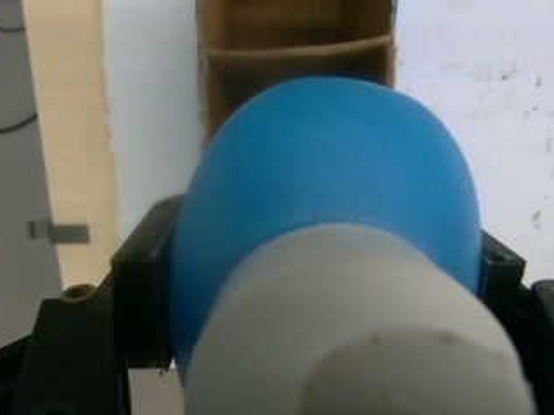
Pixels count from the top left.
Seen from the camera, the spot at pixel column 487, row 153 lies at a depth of 363 millimetres.
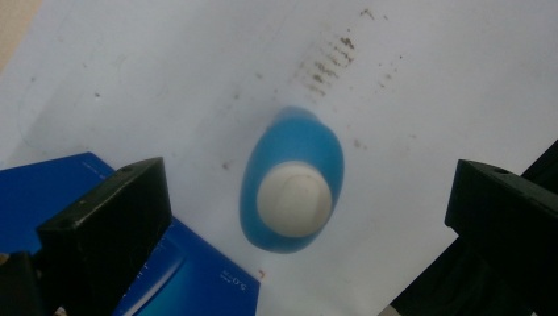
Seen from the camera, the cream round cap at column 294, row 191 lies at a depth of 118 millimetres.
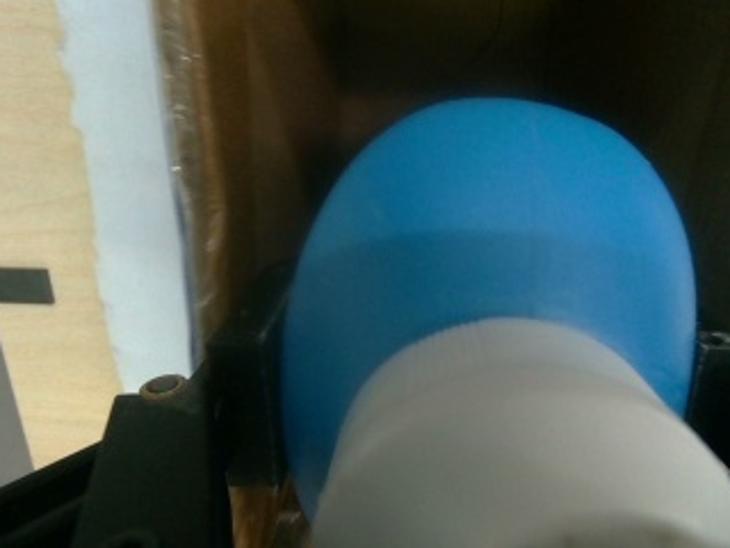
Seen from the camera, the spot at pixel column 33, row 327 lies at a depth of 305 millimetres.
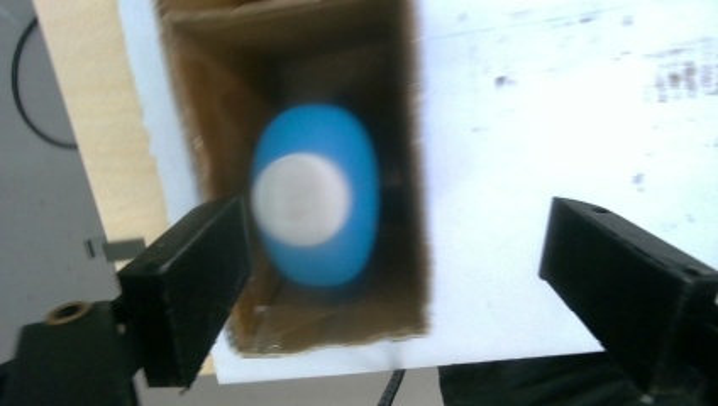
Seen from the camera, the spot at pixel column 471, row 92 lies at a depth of 298 millimetres.
